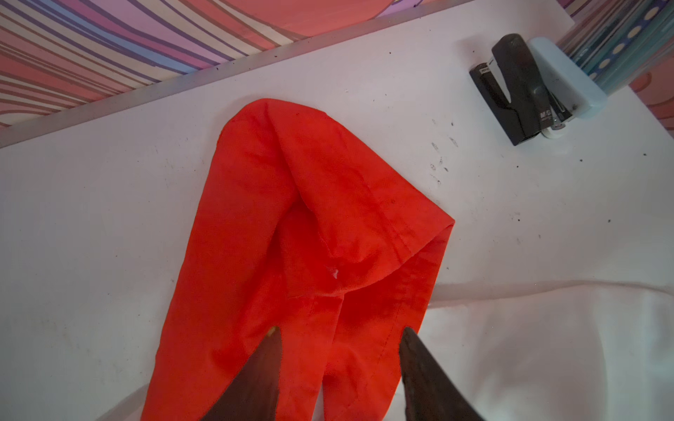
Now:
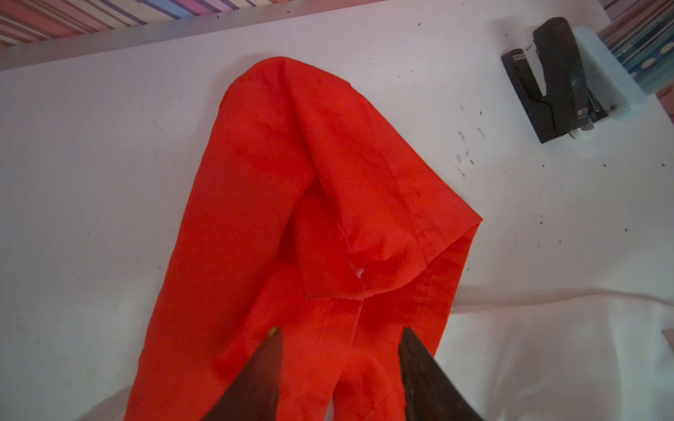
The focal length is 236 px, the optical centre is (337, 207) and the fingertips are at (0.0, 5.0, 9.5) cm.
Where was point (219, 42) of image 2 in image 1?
[218, 90]
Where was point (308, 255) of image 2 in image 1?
[292, 261]
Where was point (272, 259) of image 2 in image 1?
[262, 267]
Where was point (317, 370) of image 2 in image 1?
[306, 363]
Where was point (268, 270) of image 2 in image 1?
[259, 276]
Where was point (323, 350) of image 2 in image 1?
[309, 344]
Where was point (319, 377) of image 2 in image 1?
[308, 370]
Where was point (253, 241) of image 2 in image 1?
[245, 252]
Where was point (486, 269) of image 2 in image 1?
[466, 266]
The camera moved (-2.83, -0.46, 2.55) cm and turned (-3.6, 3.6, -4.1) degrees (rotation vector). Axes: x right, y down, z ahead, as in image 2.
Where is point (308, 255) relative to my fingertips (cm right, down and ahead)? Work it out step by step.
In image 1: (292, 261)
Lens distortion: small
Without the rotation = (292, 261) rotated by (3.6, -3.6, 4.1) degrees = (274, 242)
Disparity in x = 274 - 308 = -34 px
Pixels from centre = 274 - 337 = -63 px
Depth = (focal length * move right - pixels from centre * move ahead) / disparity = (236 * (-2.83) - (-63) * 2.55) / (-34) = (-667.88 - (-160.65)) / (-34) = -507.23 / (-34) = 14.9 cm
Right of the camera = (x - centre x) * depth / focal length = (308 - 337) * 14.9 / 236 = -1.8 cm
Down from the camera = (y - centre y) * depth / focal length = (255 - 207) * 14.9 / 236 = 3.0 cm
Offset = (right, down, depth) - fingertips = (-1.8, 3.0, 14.9) - (0.0, 5.0, 9.5) = (-1.8, -2.0, 5.4) cm
Would closing now pinch that exact spot? no
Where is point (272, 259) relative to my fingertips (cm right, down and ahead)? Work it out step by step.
In image 1: (262, 267)
Lens distortion: small
Without the rotation = (262, 267) rotated by (3.6, -3.6, 4.1) degrees = (243, 247)
Disparity in x = 243 - 272 = -29 px
Pixels from centre = 243 - 337 = -94 px
Depth = (focal length * move right - pixels from centre * move ahead) / disparity = (236 * (-2.83) - (-94) * 2.55) / (-29) = (-667.88 - (-239.7)) / (-29) = -428.18 / (-29) = 14.8 cm
Right of the camera ~ -4.0 cm
Down from the camera ~ 3.1 cm
Offset = (right, down, depth) - fingertips = (-4.0, 3.1, 14.8) - (0.0, 5.0, 9.5) = (-4.0, -1.9, 5.3) cm
Would closing now pinch that exact spot? no
